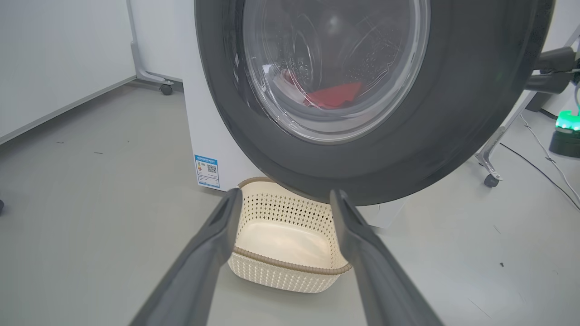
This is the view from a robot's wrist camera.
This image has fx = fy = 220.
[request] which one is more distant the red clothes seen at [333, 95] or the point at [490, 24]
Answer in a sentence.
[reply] Looking at the red clothes seen at [333, 95] and the point at [490, 24], the one further back is the red clothes seen at [333, 95].
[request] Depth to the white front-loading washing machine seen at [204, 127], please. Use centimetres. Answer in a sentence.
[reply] Along the camera's viewing axis, the white front-loading washing machine seen at [204, 127] is 54.2 centimetres out.
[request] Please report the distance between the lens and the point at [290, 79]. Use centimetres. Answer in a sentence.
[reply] From the lens, the point at [290, 79] is about 52.7 centimetres away.
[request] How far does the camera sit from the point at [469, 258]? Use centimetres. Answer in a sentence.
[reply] The distance from the camera to the point at [469, 258] is 66.2 centimetres.
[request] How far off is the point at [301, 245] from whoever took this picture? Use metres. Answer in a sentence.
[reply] In this image, the depth of the point at [301, 245] is roughly 0.602 metres.
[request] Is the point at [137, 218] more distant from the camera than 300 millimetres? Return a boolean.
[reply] true
